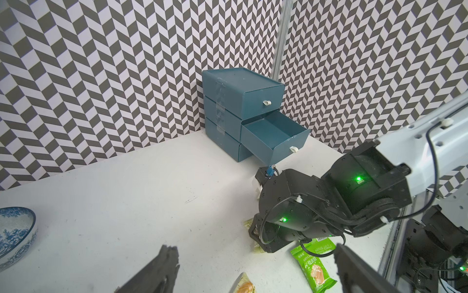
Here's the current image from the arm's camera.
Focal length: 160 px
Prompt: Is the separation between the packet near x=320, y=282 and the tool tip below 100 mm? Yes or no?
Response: no

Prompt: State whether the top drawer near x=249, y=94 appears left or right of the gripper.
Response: right

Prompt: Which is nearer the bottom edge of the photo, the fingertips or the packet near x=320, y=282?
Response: the packet near x=320, y=282

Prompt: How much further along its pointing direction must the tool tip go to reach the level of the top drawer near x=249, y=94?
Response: 417 mm

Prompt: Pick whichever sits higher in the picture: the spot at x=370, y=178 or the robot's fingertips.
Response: the spot at x=370, y=178

